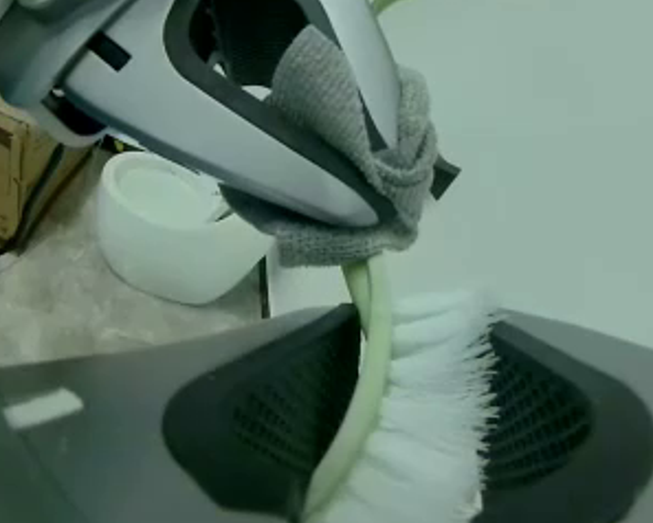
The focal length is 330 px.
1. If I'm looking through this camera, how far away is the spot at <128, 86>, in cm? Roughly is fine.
8
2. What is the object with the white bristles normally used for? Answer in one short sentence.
It is a brush normally used for scrubbing things clean.
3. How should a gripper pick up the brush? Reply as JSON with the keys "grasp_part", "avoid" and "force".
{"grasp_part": "the pale green handle", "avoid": "squashing the bristles", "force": "firm but moderate"}
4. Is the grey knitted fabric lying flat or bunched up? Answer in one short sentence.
It is bunched up around the end of a gripper.
